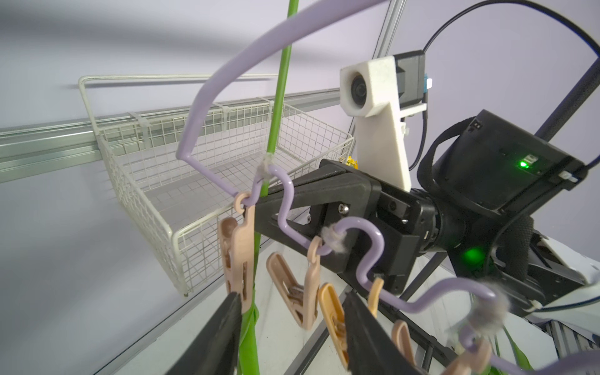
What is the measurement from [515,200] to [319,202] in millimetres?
143

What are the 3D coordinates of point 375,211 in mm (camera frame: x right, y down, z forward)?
(55, 17, 144)

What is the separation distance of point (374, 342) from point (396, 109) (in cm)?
11.8

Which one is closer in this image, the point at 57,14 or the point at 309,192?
the point at 309,192

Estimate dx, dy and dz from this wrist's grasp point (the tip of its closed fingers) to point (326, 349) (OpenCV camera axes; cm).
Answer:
(6.5, 27.5, 34.7)

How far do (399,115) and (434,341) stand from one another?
22.13 inches

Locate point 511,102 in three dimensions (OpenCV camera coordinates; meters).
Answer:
(0.521, -0.187, 0.506)

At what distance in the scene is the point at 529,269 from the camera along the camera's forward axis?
0.554ft

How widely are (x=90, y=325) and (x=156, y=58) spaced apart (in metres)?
0.375

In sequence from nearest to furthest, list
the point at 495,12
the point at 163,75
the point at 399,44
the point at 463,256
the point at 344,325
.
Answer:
the point at 344,325 → the point at 463,256 → the point at 163,75 → the point at 495,12 → the point at 399,44

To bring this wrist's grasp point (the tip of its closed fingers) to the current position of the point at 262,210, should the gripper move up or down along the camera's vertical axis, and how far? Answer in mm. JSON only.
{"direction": "up", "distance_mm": 36}

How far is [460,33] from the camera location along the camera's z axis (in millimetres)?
521

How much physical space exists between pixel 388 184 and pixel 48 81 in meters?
0.285

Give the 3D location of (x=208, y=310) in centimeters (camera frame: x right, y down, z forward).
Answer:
(-18.8, 25.7, 45.9)

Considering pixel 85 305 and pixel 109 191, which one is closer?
pixel 109 191

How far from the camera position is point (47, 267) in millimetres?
242

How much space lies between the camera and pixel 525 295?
163 millimetres

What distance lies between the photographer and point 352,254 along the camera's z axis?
14.6cm

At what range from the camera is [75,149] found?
7.68 inches

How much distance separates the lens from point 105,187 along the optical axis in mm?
249

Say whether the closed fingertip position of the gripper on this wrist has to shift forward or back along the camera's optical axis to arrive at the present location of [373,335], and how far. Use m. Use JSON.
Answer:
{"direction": "back", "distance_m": 0.026}

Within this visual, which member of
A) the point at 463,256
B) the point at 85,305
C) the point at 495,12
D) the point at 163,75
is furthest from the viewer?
the point at 495,12

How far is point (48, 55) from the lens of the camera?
170 mm

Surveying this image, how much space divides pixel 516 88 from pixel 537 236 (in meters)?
0.488

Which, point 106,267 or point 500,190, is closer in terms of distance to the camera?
point 500,190

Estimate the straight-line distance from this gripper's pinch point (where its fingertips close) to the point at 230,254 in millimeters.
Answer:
41

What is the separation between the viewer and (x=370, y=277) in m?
0.135
